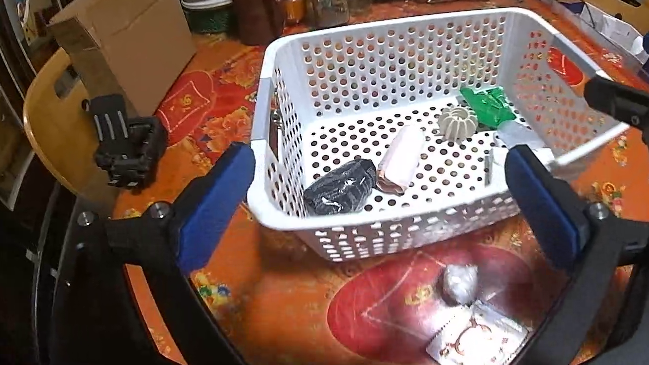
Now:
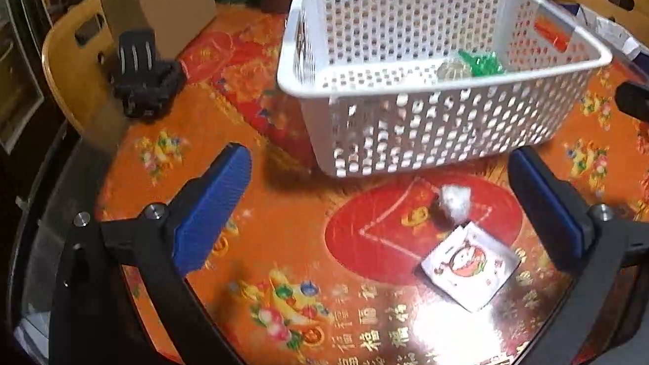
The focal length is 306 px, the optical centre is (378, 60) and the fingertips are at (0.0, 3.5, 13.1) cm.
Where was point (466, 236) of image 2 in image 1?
[472, 315]
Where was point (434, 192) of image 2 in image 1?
[438, 268]
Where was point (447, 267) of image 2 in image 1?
[453, 347]
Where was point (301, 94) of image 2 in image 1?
[278, 228]
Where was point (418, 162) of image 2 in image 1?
[419, 244]
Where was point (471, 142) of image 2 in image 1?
[478, 211]
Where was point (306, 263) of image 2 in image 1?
[311, 347]
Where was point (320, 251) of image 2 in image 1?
[323, 335]
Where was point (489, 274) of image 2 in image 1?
[495, 351]
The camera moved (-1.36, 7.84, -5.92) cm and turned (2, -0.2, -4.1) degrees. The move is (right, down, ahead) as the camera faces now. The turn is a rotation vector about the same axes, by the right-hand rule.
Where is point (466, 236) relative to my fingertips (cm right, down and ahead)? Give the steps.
Match in image 1: (472, 315)
Lens distortion: too large to triangulate
Depth by eye ≈ 24.6 cm
Right of the camera ≈ 8.3 cm
Down from the camera ≈ 16.7 cm
Offset = (right, down, depth) - fingertips = (8.3, 16.7, 24.6) - (0.0, 3.5, 13.1) = (8.3, 13.2, 11.5) cm
Is that point where the fingertips would close? no
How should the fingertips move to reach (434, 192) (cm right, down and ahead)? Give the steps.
Match in image 1: (438, 268)
Lens distortion: too large to triangulate
Depth by eye ≈ 30.2 cm
Right of the camera ≈ 6.0 cm
Down from the camera ≈ 14.2 cm
Offset = (right, down, depth) - fingertips = (6.0, 14.2, 30.2) - (0.0, 3.5, 13.1) = (6.0, 10.7, 17.1) cm
Is that point where the fingertips would close? no
